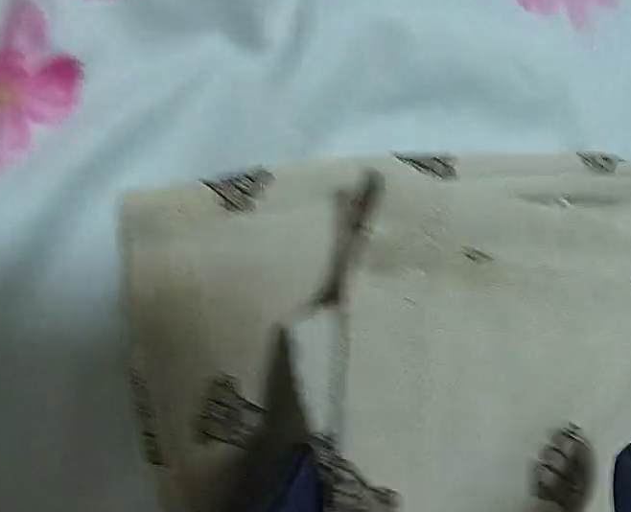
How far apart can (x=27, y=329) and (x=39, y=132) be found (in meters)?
0.042

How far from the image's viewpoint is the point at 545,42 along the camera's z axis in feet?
0.481

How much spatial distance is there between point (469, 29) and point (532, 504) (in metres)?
0.116

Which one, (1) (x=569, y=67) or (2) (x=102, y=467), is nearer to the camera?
(2) (x=102, y=467)

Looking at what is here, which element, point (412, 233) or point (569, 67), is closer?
point (412, 233)

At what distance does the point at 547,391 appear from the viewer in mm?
119

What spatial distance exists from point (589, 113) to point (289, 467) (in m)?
0.125

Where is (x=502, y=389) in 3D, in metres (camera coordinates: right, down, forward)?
(0.038, 0.028, 0.116)

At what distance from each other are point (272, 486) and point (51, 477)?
0.197 feet

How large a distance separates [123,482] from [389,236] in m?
0.082

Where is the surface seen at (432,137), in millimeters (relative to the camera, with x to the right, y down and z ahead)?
(28, -29, 142)

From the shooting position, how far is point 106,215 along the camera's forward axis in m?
0.124

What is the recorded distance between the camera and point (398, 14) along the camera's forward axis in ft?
0.451

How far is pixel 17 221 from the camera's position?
11.9cm

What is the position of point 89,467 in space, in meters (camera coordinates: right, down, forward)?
(-0.054, 0.045, 0.122)

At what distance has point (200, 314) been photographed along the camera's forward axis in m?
0.123

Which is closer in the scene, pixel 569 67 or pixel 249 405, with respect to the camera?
pixel 249 405

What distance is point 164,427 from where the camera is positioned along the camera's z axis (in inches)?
4.77

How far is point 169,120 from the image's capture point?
12.7 cm

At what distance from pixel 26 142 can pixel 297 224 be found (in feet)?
0.214

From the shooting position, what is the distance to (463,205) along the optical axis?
13.5 cm
